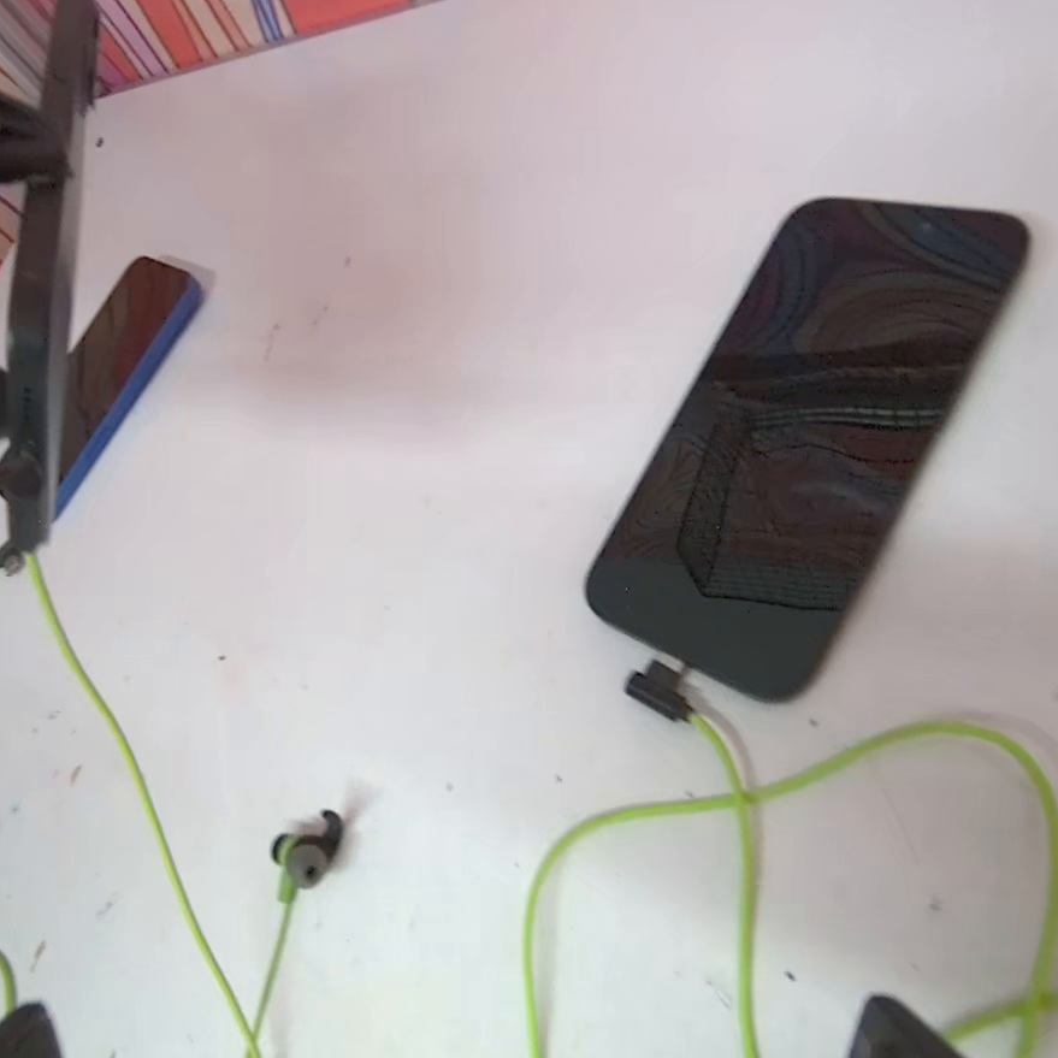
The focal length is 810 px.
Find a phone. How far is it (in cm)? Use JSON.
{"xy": [736, 559], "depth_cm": 23.5}
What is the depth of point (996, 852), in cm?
18.5
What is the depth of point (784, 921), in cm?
19.9
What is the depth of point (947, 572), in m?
0.213
